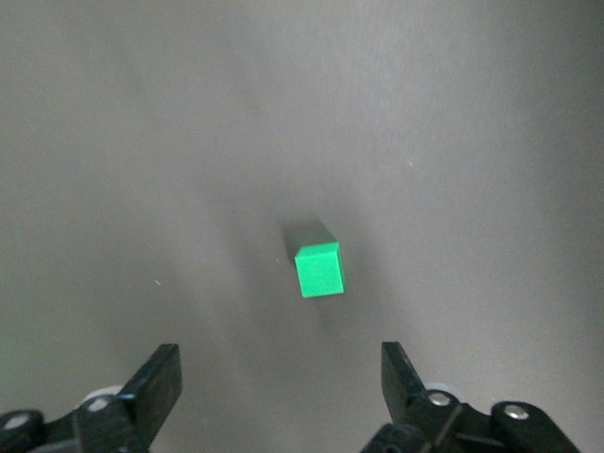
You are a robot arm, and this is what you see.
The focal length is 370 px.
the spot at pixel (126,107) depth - 13 inches
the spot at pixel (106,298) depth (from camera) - 15 inches
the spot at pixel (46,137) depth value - 14 inches
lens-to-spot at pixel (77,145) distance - 14 inches
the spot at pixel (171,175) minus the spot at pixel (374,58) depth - 2 inches
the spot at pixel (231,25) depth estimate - 12 inches
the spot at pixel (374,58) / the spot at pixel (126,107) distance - 9 inches
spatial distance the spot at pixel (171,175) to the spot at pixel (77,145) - 4 inches
